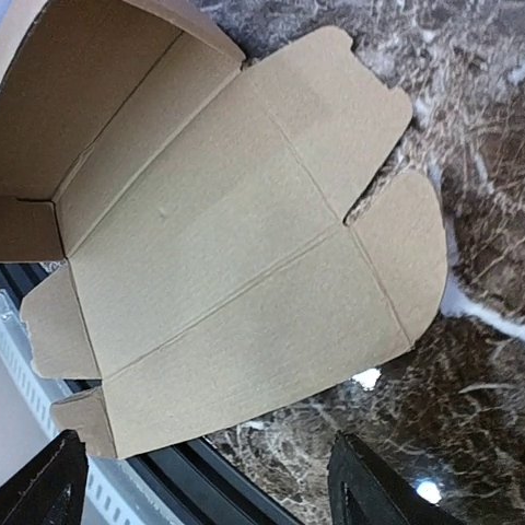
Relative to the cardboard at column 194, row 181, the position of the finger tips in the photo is lower.
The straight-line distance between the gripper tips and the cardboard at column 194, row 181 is 0.125 meters.
